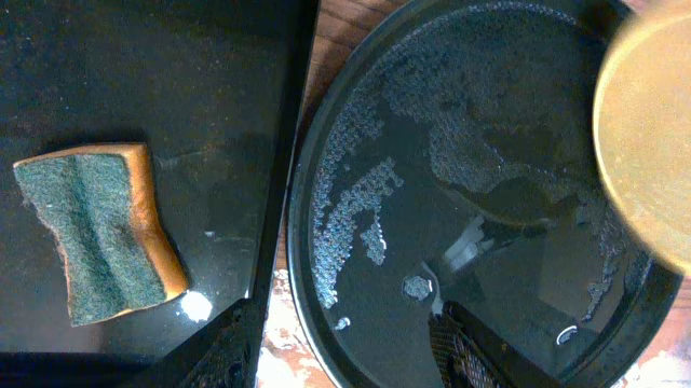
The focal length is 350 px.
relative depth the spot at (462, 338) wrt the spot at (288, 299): -162 millimeters
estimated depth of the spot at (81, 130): 193 millimeters
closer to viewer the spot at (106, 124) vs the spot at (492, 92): The spot at (106, 124)
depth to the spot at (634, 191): 284 millimeters
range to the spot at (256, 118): 217 millimeters
